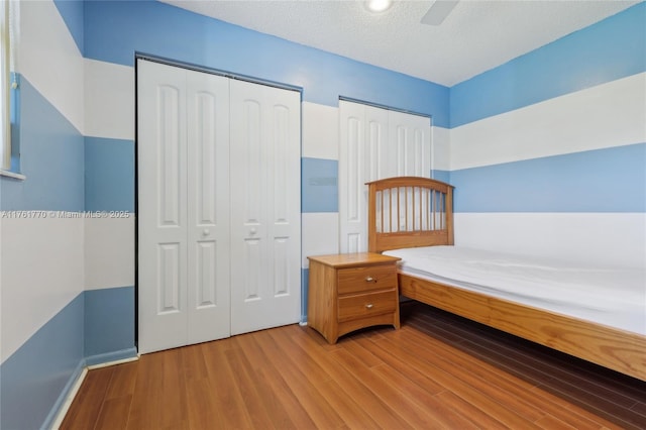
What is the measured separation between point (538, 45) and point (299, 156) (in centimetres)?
229

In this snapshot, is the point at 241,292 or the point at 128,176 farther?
the point at 241,292

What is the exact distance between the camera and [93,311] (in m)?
1.68

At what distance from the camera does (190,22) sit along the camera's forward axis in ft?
6.39

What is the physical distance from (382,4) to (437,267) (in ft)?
6.05

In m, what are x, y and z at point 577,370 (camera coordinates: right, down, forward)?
(1.55, 0.95, 1.66)

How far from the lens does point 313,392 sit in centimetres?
145

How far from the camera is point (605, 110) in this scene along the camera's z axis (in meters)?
2.03

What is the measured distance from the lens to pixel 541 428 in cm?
119

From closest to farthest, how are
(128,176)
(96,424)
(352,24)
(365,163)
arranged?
(96,424) < (128,176) < (352,24) < (365,163)

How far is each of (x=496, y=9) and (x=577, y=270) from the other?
6.07ft

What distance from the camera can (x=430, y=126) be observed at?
311 cm

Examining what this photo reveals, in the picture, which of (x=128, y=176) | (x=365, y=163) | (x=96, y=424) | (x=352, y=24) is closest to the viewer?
(x=96, y=424)

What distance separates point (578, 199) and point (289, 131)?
7.85 feet

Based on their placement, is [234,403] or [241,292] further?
[241,292]

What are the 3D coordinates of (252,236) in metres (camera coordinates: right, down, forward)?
(-0.56, 0.17, 2.18)

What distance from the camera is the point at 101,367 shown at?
5.48 feet

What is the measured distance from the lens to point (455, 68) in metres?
2.76

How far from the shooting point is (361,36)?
2238mm

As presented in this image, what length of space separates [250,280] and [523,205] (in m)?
2.53

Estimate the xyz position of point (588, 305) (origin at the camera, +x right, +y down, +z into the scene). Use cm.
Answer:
(123, 42, 126)

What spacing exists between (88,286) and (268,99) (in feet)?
5.89
